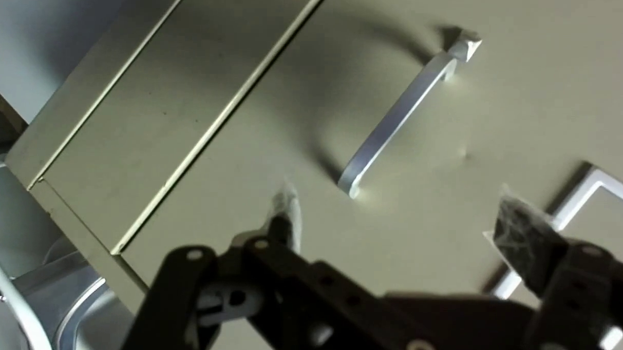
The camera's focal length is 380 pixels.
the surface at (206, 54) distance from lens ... 26 cm
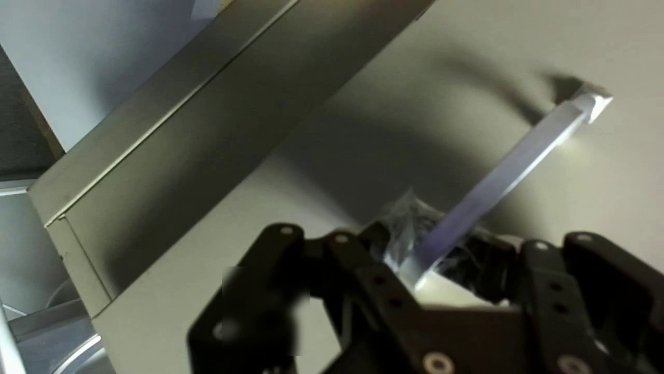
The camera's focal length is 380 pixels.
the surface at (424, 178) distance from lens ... 19 cm
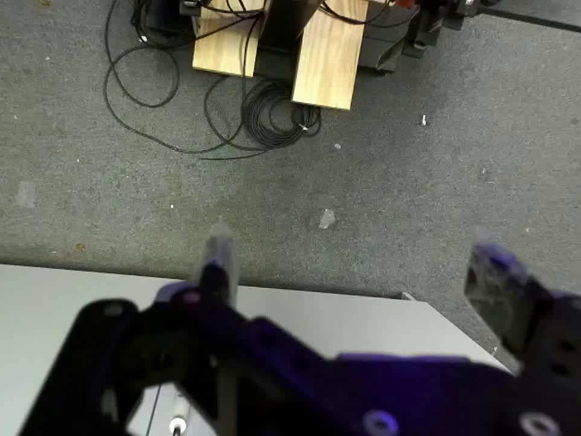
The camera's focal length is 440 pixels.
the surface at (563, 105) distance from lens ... 126 cm
